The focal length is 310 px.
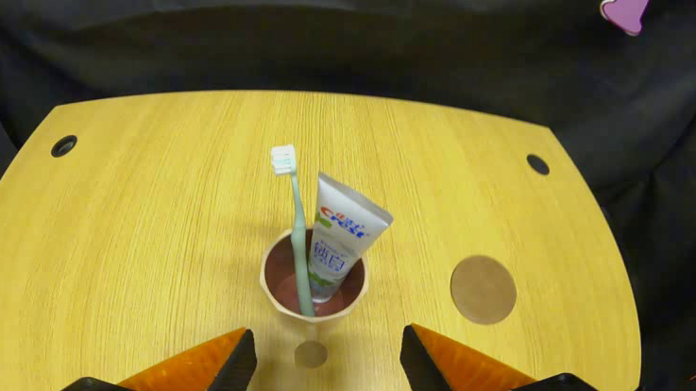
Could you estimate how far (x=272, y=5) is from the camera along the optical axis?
0.338 meters

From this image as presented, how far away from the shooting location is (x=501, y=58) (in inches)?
16.79

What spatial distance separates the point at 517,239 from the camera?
34.4cm

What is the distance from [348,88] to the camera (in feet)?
1.604

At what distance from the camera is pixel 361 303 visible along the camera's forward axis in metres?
0.266

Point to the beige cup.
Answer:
[313, 308]

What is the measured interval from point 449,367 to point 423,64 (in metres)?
0.485

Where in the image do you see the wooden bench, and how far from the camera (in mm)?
[129,242], 258 mm

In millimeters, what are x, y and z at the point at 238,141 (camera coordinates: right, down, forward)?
(-146, -85, 382)

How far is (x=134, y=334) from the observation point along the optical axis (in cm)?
19.9

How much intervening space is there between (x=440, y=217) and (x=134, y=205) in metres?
0.365

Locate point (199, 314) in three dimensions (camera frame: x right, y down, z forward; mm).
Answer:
(-134, 121, 231)

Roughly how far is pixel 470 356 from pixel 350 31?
1.504ft

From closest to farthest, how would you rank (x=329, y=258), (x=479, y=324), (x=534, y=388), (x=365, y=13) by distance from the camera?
(x=534, y=388) → (x=329, y=258) → (x=479, y=324) → (x=365, y=13)

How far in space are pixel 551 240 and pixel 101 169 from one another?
638 mm

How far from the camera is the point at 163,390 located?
0.070 m

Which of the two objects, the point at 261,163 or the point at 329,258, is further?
the point at 261,163

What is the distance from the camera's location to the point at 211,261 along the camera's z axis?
0.267 meters

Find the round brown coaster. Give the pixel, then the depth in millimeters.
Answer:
[483, 290], 291 millimeters

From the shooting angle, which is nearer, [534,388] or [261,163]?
[534,388]
